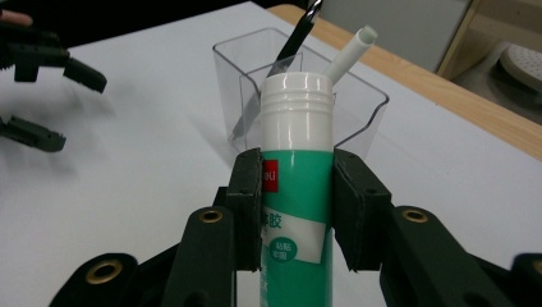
### What distance separates the glue stick at (294, 192) from the camera in centimeters?
7.7 centimeters

### Between the spot at pixel (14, 86) and the spot at pixel (511, 33), which is at greater depth?
the spot at pixel (511, 33)

### What is the depth value of the spot at pixel (288, 251) in centimeters?
7.4 centimeters

### How far from the camera would you say the spot at pixel (420, 133) is in centimeters?
29.9 centimeters

### Is it the spot at pixel (441, 73) or the spot at pixel (460, 242) that's farther from the camera?
the spot at pixel (441, 73)

### Compute the depth of the spot at pixel (495, 199) in camera coordinates. (Unit: centimeters)
24.4 centimeters

